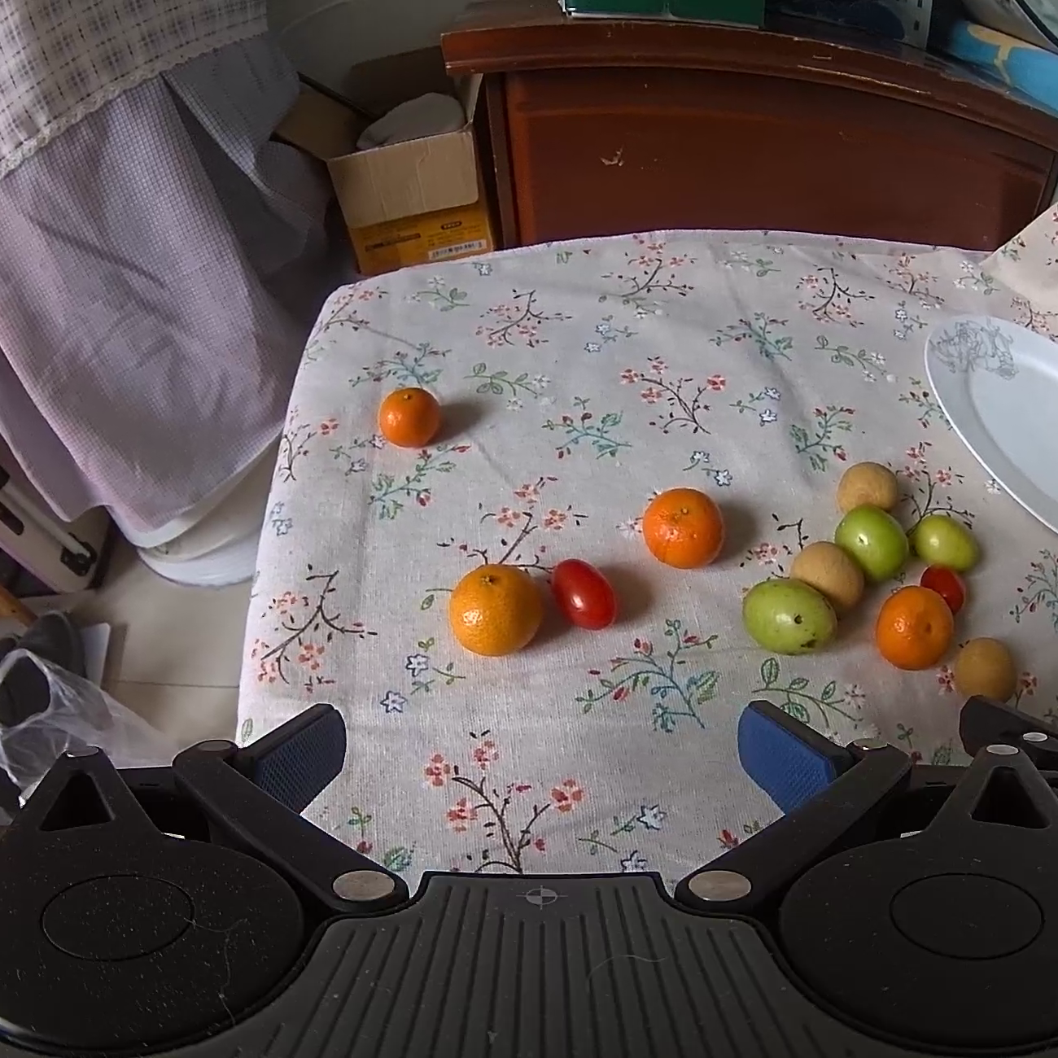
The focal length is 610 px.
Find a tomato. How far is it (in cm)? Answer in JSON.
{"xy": [584, 596], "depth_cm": 22.2}
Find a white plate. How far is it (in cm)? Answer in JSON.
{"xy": [982, 380], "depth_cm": 29.6}
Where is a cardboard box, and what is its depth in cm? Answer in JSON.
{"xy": [413, 200], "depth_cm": 44.5}
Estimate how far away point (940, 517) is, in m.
0.23
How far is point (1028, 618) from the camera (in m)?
0.22
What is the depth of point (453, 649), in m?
0.23
